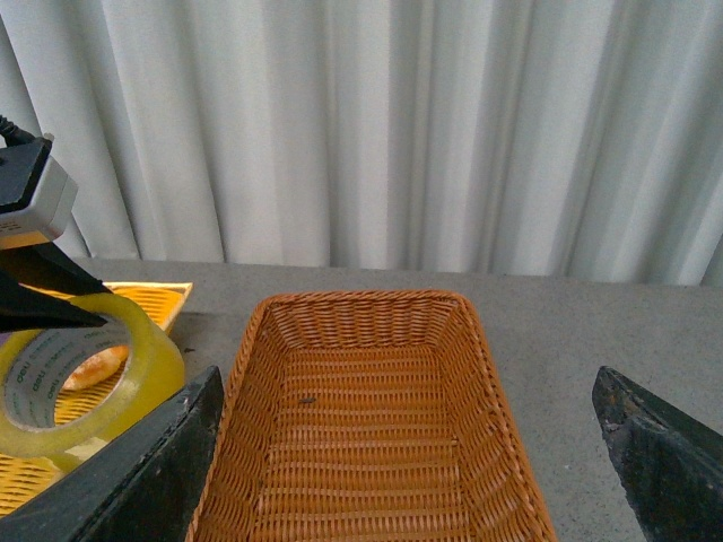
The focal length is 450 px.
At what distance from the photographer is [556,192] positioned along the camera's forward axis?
2.082 feet

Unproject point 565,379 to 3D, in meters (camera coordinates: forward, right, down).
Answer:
(0.489, 0.222, 0.113)

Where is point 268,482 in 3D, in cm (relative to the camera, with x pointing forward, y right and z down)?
(36.8, -7.7, 17.0)

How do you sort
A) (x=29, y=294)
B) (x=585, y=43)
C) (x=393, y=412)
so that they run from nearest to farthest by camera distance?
(x=29, y=294) < (x=393, y=412) < (x=585, y=43)

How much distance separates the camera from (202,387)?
0.288 feet

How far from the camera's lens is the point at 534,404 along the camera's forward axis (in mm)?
457

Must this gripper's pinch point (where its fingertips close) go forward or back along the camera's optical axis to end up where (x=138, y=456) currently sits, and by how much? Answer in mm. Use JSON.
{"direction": "back", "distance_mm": 30}

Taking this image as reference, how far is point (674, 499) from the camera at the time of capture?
0.077 metres

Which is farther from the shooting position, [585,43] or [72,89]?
[72,89]

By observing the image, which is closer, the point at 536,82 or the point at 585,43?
the point at 585,43

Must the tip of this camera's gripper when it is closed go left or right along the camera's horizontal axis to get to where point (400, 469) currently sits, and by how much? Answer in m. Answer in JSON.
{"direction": "right", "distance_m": 0.024}

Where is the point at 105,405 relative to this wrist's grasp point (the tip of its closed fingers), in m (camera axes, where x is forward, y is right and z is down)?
(0.158, -0.156, 0.052)

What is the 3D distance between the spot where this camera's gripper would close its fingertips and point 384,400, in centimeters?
36.0

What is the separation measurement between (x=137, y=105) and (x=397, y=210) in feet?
1.239

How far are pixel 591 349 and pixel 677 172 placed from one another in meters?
0.286

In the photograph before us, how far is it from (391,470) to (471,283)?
0.363 metres

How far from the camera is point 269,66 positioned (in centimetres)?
55.5

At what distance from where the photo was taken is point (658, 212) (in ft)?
2.072

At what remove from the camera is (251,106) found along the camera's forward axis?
1.938 ft

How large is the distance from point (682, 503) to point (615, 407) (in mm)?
20

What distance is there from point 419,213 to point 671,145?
1.123 ft

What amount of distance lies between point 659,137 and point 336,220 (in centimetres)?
45.3

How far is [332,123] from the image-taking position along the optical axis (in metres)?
0.625

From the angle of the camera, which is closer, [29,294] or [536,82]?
[29,294]

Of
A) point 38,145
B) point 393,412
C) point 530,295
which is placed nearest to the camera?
point 38,145

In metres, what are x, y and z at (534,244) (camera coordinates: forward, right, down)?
(0.684, 0.263, -0.049)

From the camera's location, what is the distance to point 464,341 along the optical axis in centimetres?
46.5
